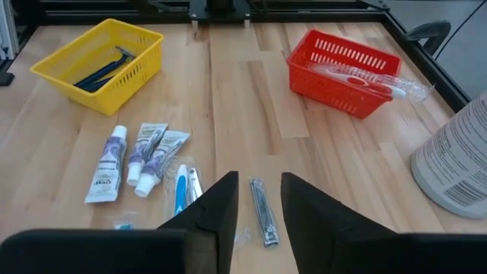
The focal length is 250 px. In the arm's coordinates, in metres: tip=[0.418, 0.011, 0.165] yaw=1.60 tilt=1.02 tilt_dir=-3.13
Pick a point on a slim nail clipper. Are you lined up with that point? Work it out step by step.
Slim nail clipper: pixel (260, 211)
Going straight down, the gripper lands at: (245, 264)
Error right in the picture ≈ 0.018 m
Error up in the picture ≈ 0.055 m
Picture right, in the arm's axes = (cos(yaw), sin(yaw)) = (cos(1.60), sin(1.60)) = (-0.029, 1.000)
Picture up, in the arm's axes = (-sin(yaw), cos(yaw)) = (-1.000, -0.029)
Move = error right * picture right + error up * picture up = 0.018 * (-0.029, 1.000) + 0.055 * (-1.000, -0.029) = (-0.056, 0.016) m
Goal = tip + move = (0.418, 0.011) + (-0.056, 0.016) = (0.362, 0.027) m
Distance to move = sqrt((-0.056)^2 + 0.016^2) = 0.058 m
Lined up (within 0.02 m)? 0.058 >= 0.02, so no
